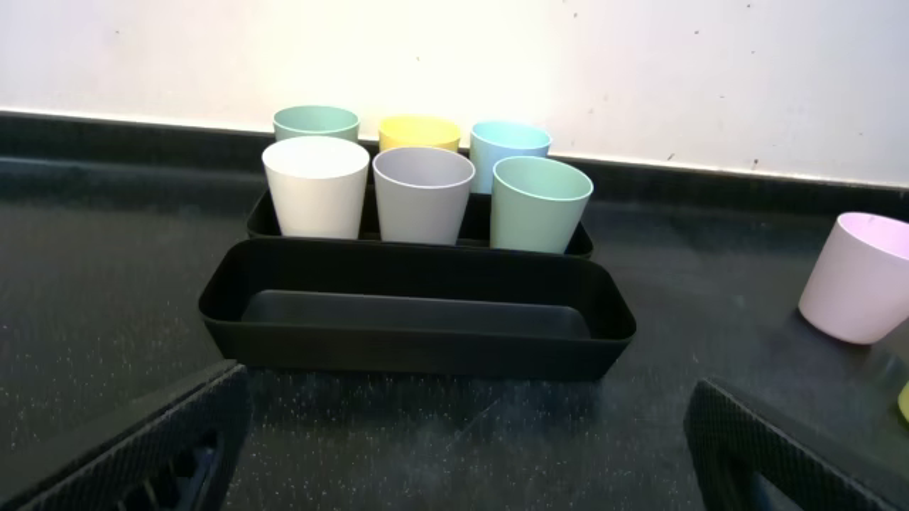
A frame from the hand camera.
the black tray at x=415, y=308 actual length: 27.0 cm
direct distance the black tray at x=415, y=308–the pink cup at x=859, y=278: 34.9 cm
